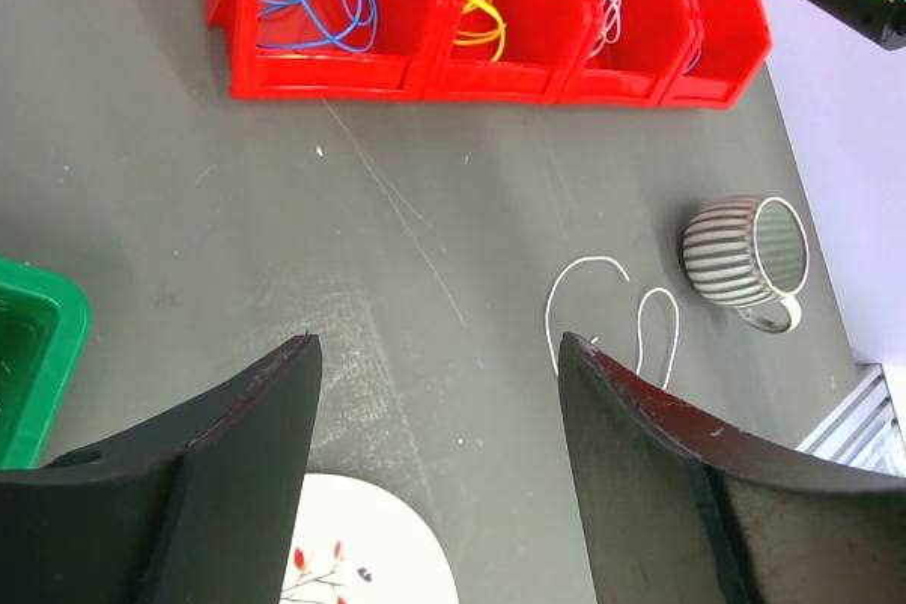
* **the green bin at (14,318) offset from gripper (L/R):** 18.5 centimeters left
* **the ribbed grey mug sideways distance from gripper:** 25.7 centimeters right
